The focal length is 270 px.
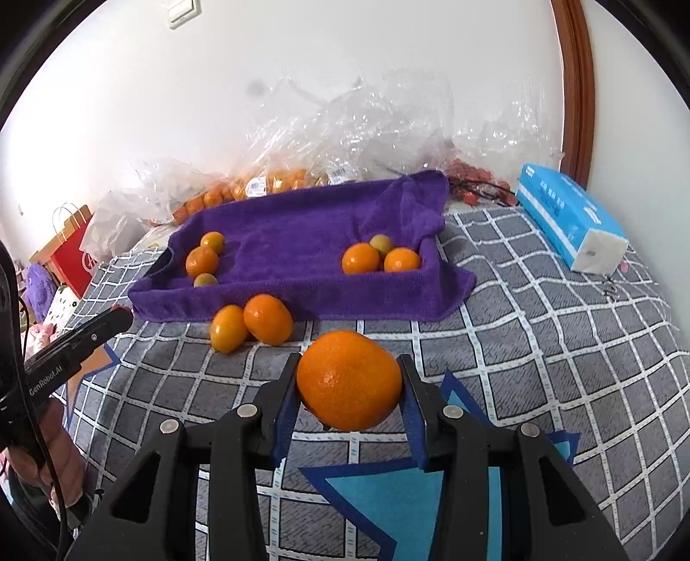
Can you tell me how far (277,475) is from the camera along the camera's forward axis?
124 millimetres

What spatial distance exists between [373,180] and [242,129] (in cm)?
33.5

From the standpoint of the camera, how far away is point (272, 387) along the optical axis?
90mm

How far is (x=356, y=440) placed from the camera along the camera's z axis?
0.455ft

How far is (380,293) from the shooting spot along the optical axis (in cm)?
19.8

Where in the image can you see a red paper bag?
(73, 250)

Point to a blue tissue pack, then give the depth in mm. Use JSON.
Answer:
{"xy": [569, 220], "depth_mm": 194}

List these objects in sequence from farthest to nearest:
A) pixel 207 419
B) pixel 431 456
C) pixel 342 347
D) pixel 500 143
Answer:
pixel 500 143 > pixel 207 419 > pixel 342 347 > pixel 431 456

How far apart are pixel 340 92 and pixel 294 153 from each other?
149mm

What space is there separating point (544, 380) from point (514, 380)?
0.022 meters

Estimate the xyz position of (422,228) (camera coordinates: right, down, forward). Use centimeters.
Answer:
(6.5, -5.9, 22.8)

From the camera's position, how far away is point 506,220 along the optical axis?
274 millimetres

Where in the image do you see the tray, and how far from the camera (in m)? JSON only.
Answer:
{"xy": [302, 298], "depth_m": 0.207}

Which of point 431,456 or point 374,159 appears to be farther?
point 374,159

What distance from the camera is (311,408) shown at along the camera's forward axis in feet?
0.303

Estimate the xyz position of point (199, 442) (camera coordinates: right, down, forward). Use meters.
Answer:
(-0.046, 0.046, 0.063)

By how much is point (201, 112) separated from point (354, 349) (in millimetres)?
617

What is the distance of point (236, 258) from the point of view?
0.992 ft

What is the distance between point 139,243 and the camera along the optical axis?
1.466ft

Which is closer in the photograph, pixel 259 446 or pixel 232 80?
pixel 259 446
